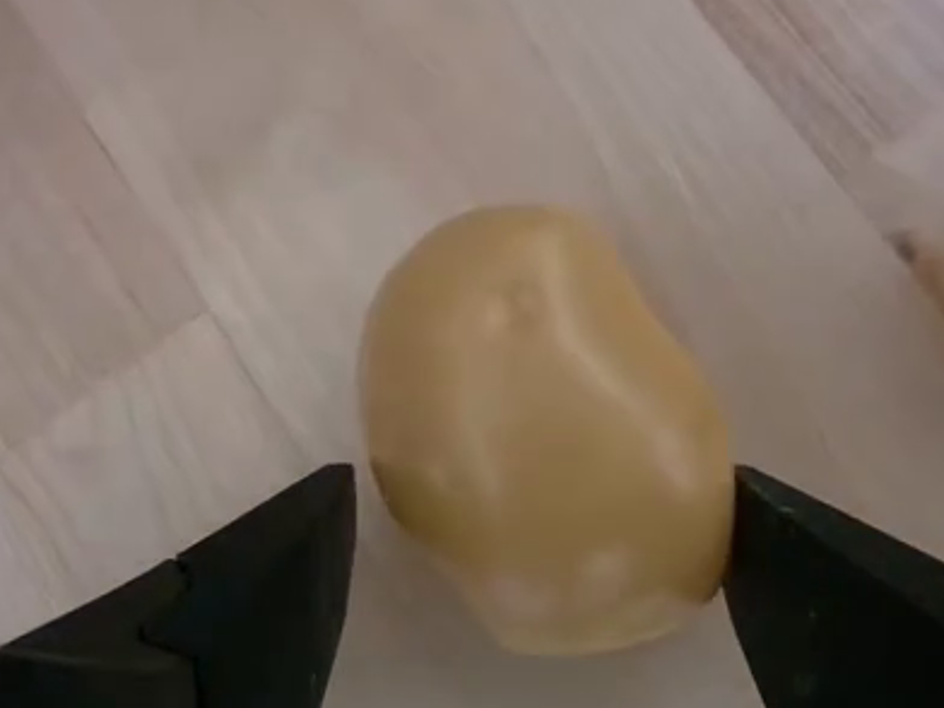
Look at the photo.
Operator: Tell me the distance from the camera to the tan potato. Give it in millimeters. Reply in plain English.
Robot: In this image, the depth of the tan potato is roughly 93 mm.
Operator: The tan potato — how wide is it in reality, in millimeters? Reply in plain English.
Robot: A gripper closing on the tan potato needs an opening of about 41 mm.
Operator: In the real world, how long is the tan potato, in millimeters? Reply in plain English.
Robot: Physically, the tan potato is about 59 mm in length.
